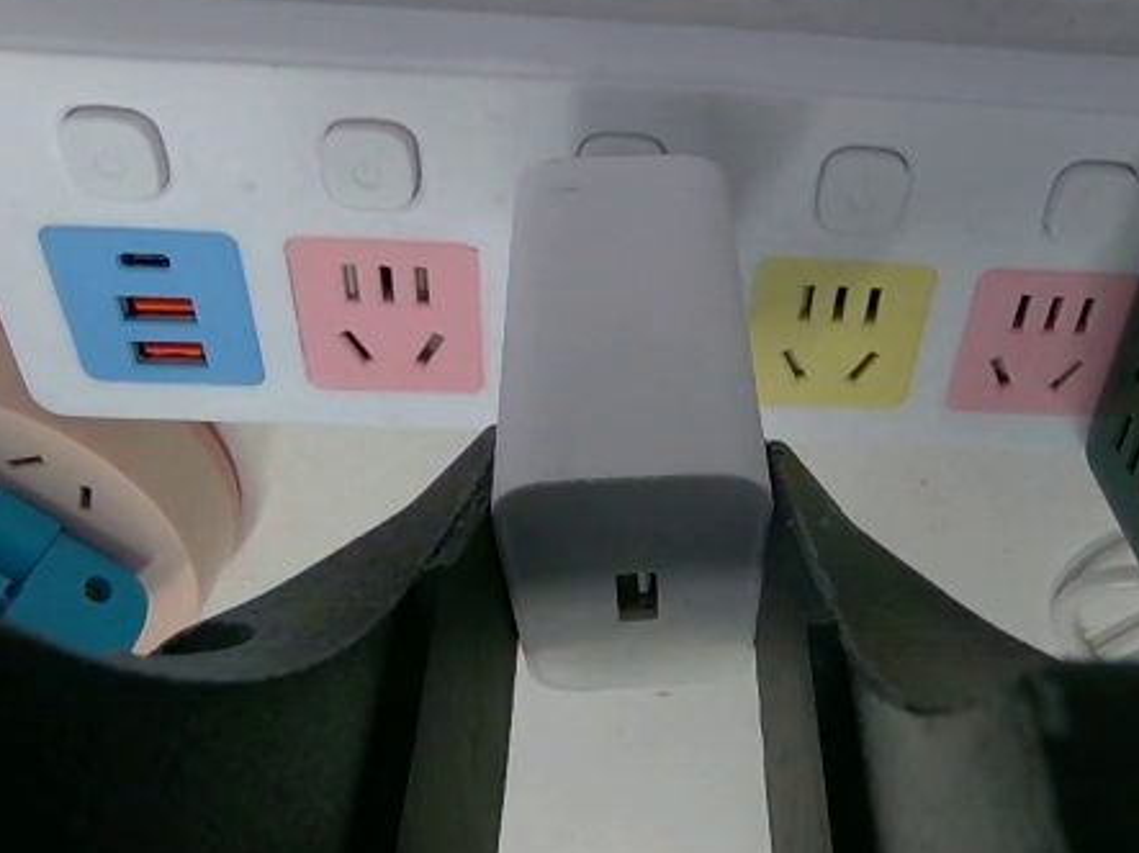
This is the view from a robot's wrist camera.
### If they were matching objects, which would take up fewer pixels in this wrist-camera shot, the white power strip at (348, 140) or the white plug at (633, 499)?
the white power strip

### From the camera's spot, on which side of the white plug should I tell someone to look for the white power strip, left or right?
left

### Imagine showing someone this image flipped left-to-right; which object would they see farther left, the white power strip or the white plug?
the white plug

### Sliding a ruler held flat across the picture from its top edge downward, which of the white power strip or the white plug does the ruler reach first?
the white power strip

